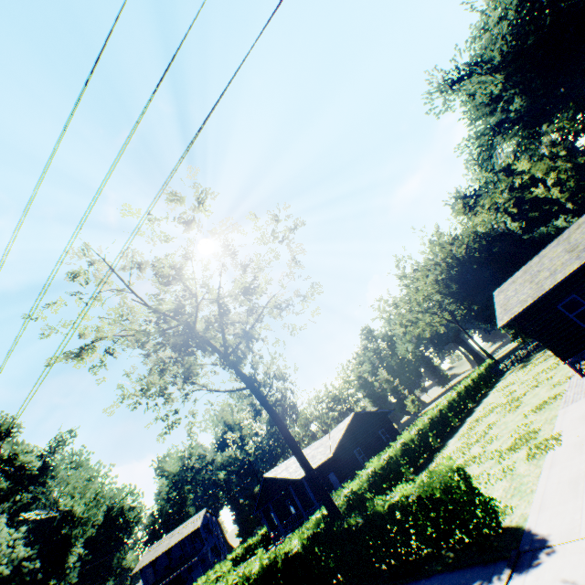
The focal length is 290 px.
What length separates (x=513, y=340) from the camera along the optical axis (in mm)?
41781

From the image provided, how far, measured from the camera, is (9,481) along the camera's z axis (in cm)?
2791

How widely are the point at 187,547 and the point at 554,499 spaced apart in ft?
192

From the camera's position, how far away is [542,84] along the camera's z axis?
31.3m

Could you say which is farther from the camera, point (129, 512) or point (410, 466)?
point (129, 512)

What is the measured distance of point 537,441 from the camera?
496 inches

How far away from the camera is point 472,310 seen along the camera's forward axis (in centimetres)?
5178

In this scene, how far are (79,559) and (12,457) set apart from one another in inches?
1585

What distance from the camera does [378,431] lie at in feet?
112

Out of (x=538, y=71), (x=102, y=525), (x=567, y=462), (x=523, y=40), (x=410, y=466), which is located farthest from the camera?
(x=102, y=525)

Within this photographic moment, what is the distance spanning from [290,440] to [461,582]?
12088 millimetres

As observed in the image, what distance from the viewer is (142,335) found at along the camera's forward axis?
62.5 feet

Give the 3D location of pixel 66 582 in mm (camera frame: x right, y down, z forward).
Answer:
(-20786, 26665, 26875)

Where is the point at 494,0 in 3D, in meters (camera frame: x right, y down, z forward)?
(21.75, -31.51, 31.56)

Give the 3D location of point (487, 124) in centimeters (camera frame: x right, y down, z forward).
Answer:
(2439, -2097, 3656)

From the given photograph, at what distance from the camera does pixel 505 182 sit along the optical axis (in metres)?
45.5

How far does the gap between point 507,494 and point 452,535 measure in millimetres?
2970

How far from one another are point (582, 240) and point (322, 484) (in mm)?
20635

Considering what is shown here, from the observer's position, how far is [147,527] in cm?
7675

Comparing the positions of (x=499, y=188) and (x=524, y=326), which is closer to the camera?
(x=524, y=326)

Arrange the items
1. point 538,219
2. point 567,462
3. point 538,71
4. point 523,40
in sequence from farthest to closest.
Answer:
1. point 538,219
2. point 523,40
3. point 538,71
4. point 567,462

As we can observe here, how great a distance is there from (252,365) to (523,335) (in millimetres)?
39495

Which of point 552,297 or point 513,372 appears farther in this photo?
point 513,372
